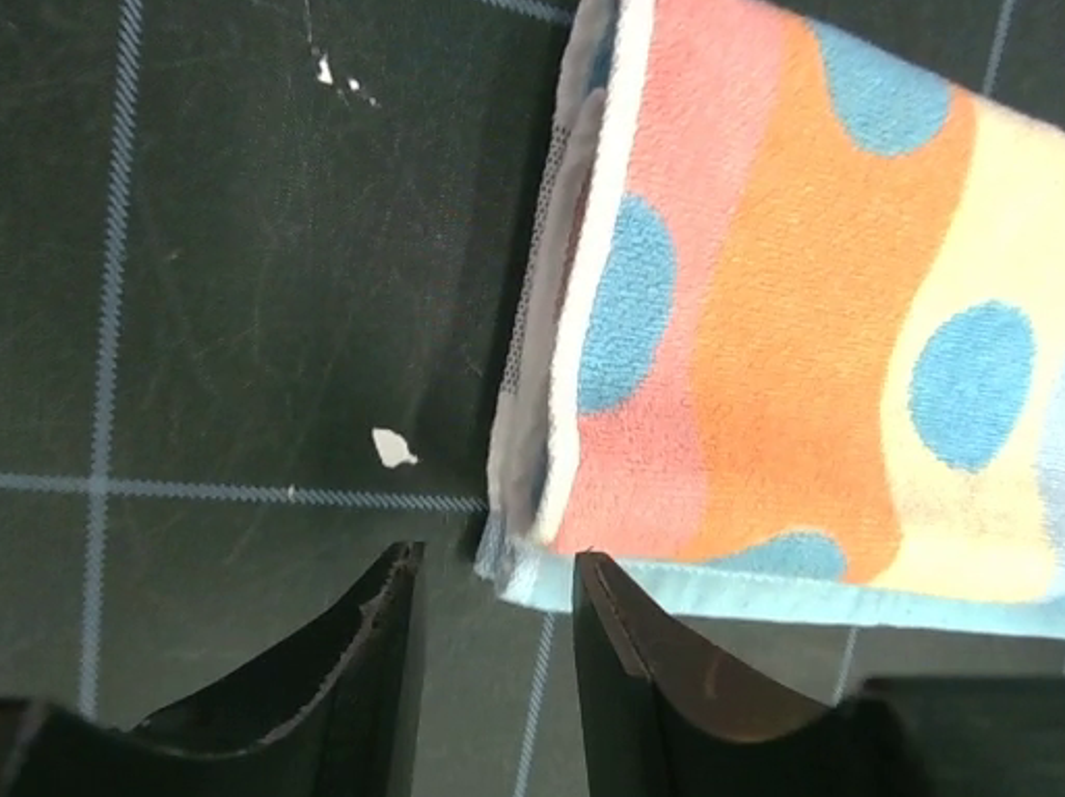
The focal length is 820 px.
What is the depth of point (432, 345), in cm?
17.9
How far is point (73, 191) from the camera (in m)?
0.147
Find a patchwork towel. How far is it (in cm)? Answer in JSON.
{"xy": [843, 364], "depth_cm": 19.6}
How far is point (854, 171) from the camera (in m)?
0.179
